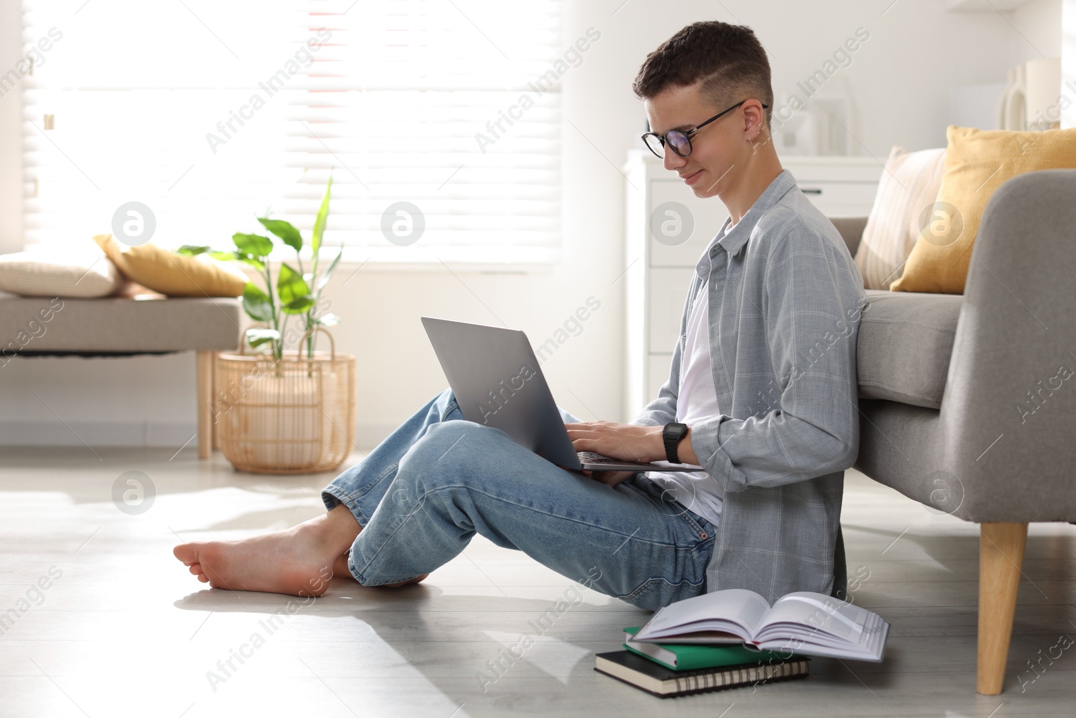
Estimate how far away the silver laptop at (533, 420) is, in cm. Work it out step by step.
Edges: (422, 318), (702, 470)
Real size: about 44.3 cm
Size in pixels = sqrt((702 - 422)^2 + (470 - 318)^2) = 319 px
Focal length: about 950 px
Depth = focal length * real size / size in pixels = 950 * 44.3 / 319 = 131.9 cm
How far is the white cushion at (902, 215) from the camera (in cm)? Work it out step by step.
Edges: (921, 150), (872, 289)
Real size: about 32.4 cm
Size in pixels = sqrt((921 - 872)^2 + (289 - 150)^2) = 147 px
Depth = focal length * real size / size in pixels = 950 * 32.4 / 147 = 209.4 cm
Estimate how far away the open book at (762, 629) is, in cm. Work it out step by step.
Edges: (658, 611), (888, 632)
Real size: about 27.6 cm
Size in pixels = sqrt((888 - 658)^2 + (632 - 611)^2) = 231 px
Depth = focal length * real size / size in pixels = 950 * 27.6 / 231 = 113.5 cm
